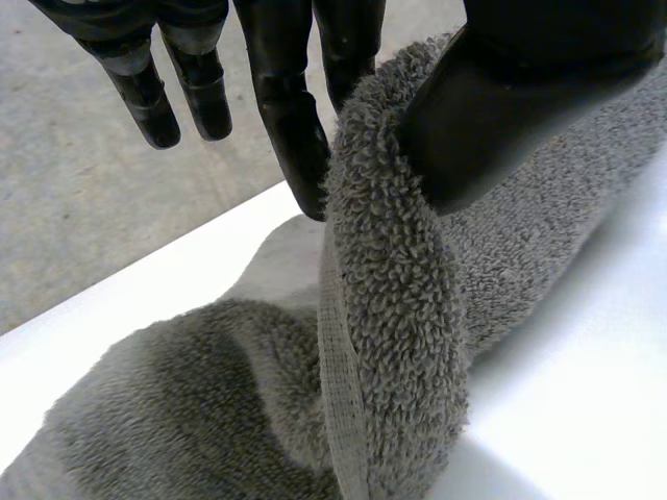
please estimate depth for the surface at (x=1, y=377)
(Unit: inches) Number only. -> 15.7
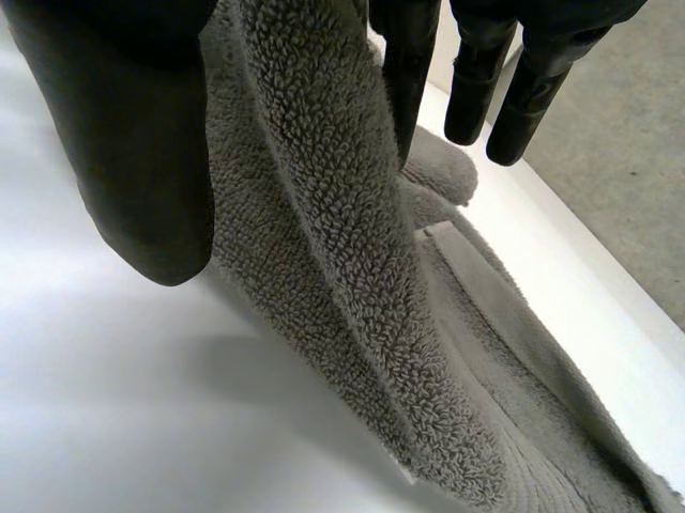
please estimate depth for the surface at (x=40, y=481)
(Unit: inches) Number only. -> 4.7
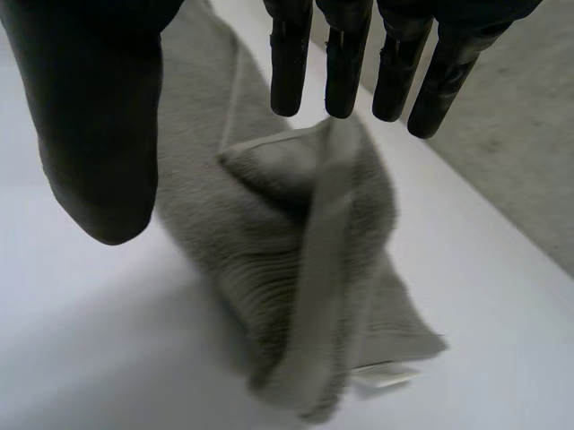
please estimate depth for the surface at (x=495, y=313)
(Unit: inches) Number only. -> 13.7
